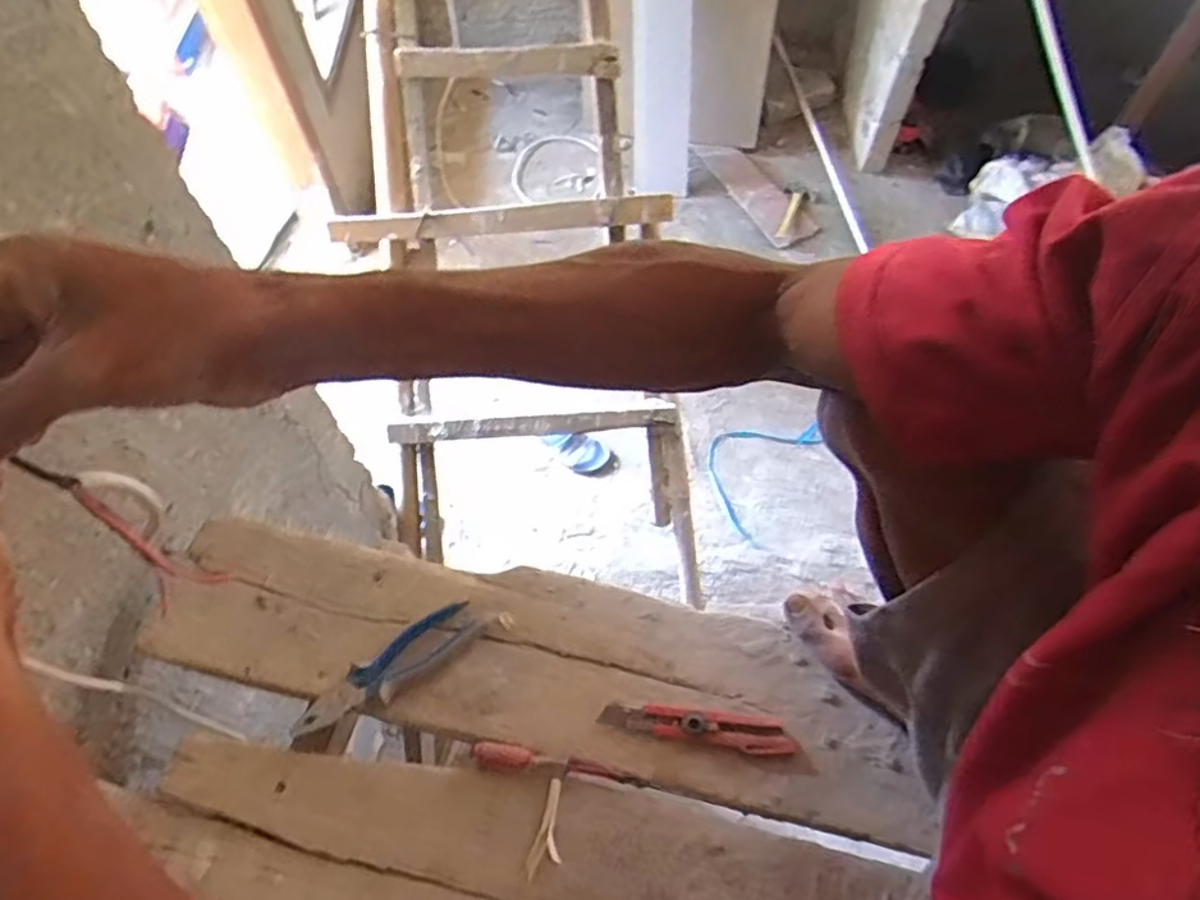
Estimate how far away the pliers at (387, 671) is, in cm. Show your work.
Opposite edges: (291, 740), (475, 616)
Physical span across the line of sight ≈ 20.9 cm
Apparent span = √((475 − 291)² + (740 − 616)²) = 222 px
Focal length ≈ 750 px
Depth = focal length × physical span ÷ apparent span = 750 × 20.9 ÷ 222 = 70.6 cm
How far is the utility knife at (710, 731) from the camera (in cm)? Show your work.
Opposite edges: (598, 717), (798, 742)
Physical span across the line of sight ≈ 18.1 cm
Apparent span = √((798 − 598)² + (742 − 717)²) = 202 px
Depth = focal length × physical span ÷ apparent span = 750 × 18.1 ÷ 202 = 67.2 cm
